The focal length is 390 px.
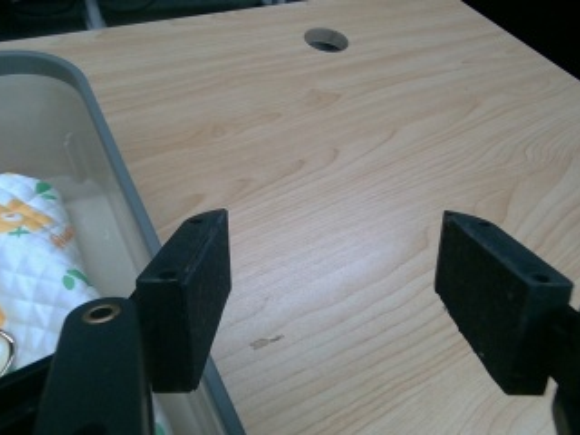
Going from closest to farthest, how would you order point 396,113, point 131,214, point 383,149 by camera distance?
point 131,214 < point 383,149 < point 396,113

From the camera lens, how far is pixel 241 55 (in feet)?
1.276

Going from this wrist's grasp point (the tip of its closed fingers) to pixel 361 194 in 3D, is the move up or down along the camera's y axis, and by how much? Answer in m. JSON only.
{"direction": "up", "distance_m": 0.025}

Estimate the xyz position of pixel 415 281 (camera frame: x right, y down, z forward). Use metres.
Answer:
(0.083, 0.043, 0.258)

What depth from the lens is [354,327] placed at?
0.234 meters

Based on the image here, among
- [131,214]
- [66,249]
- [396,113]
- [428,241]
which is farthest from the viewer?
[396,113]

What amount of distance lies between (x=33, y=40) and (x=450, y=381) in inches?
17.09

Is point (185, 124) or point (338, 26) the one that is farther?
point (338, 26)

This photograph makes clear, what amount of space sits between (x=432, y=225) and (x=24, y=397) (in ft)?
0.888

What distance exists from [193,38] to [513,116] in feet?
1.084

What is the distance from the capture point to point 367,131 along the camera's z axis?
34.4cm

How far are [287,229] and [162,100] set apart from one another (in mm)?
164

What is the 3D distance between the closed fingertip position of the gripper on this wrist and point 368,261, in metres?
0.157

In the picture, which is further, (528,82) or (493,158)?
(528,82)

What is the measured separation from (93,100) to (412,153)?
0.246 m

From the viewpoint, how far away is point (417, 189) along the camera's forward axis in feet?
1.015

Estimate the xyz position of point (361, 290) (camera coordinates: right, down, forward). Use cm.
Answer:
(4.6, 4.7, 24.9)

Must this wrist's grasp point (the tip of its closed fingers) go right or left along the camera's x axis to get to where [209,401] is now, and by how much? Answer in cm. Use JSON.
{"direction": "left", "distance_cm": 3.7}

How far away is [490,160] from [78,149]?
32.2cm

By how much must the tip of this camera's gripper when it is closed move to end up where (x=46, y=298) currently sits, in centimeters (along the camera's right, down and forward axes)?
(-12.4, 3.0, 6.8)

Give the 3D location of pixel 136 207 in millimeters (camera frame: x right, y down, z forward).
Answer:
(-61, -4, 159)

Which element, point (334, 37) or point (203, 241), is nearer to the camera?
point (203, 241)

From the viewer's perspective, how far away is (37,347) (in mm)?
176

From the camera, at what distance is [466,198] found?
31.0 cm

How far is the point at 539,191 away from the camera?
12.85 inches

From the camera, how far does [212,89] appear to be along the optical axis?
13.84 inches

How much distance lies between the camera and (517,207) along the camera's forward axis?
0.311m
